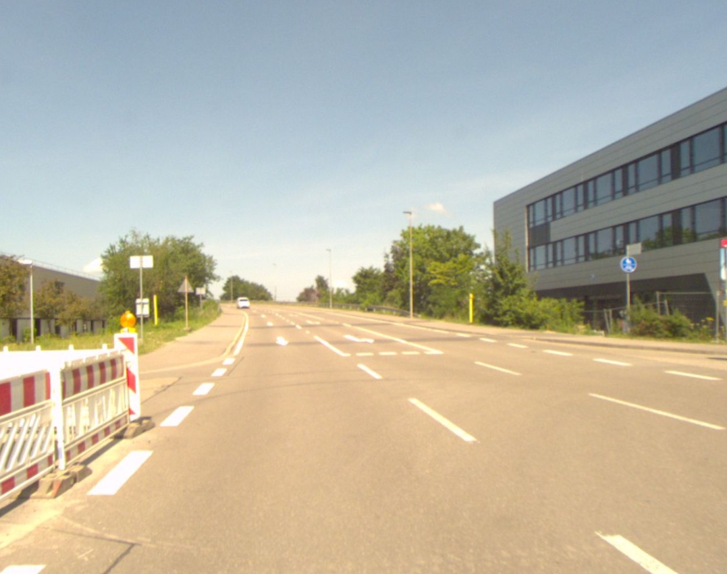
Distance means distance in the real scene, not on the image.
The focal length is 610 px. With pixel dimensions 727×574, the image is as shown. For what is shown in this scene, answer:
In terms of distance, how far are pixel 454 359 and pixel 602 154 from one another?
3841 centimetres

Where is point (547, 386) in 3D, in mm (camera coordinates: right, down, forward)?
(3511, 2000, 12512)

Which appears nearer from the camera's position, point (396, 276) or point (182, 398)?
point (182, 398)

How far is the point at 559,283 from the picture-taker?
57664mm

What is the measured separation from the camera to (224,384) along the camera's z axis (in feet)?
43.1

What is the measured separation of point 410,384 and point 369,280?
63612mm

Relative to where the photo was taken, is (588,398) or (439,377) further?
(439,377)

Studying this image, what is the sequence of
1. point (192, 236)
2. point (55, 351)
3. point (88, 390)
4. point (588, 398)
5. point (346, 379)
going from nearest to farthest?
point (88, 390) < point (588, 398) < point (346, 379) < point (55, 351) < point (192, 236)

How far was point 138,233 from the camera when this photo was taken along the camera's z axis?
142 ft

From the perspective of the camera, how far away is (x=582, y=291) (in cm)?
5389

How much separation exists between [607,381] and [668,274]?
3336 centimetres

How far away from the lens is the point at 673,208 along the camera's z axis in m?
42.9

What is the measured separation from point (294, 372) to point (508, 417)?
25.0 feet

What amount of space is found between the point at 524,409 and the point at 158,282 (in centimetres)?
3607

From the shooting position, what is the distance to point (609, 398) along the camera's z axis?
11004 millimetres

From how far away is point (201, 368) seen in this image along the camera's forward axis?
652 inches

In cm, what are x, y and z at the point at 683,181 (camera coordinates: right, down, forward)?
(1998, -660, 4209)

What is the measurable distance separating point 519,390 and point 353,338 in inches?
670

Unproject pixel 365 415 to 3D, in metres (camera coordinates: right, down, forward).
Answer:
(-0.04, 1.95, 9.29)

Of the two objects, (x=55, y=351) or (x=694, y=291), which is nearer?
(x=55, y=351)

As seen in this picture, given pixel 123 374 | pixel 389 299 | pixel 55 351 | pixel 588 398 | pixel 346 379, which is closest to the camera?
pixel 123 374

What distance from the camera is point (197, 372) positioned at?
15493mm

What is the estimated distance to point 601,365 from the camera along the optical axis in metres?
16.8
